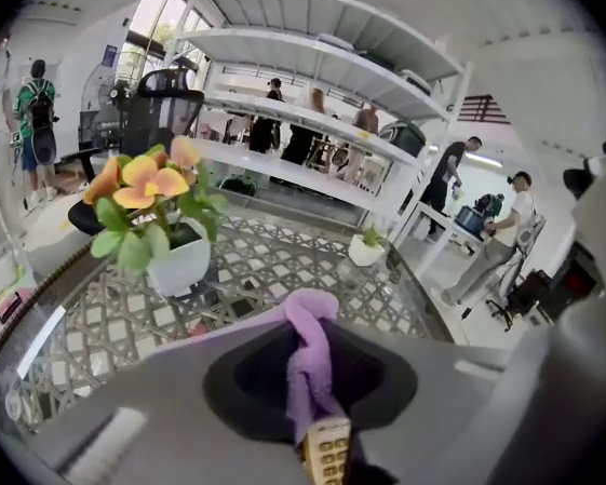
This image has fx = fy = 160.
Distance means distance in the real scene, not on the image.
Operator: I'm wondering how far pixel column 380, row 326 is from pixel column 399, row 312.
Robot: about 0.062 metres
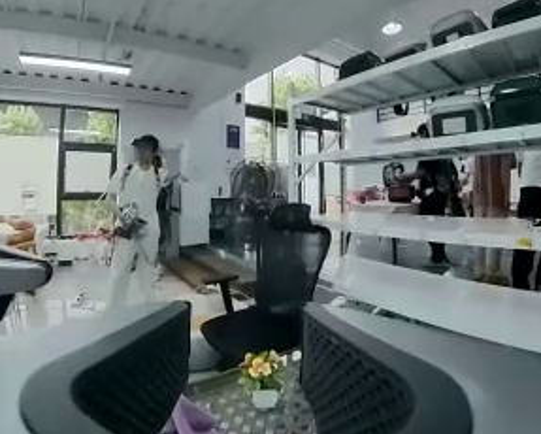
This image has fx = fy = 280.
Operator: I'm wondering how far pixel column 340, row 27 is from the cloth at column 193, row 425.
Robot: about 2.691 metres
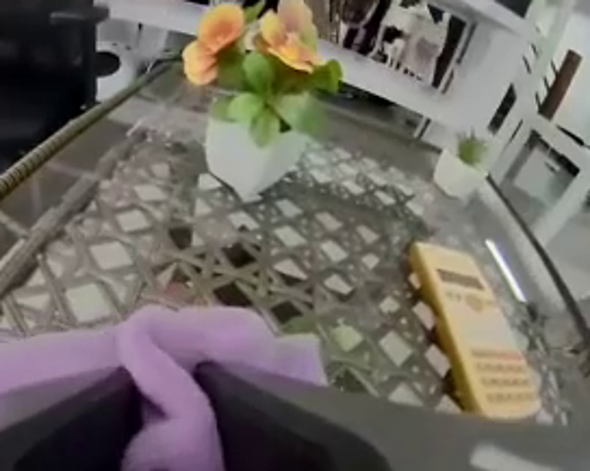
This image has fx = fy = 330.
Operator: I'm wondering how far pixel column 9, row 198 is from pixel column 372, row 109.
Robot: about 2.040 metres
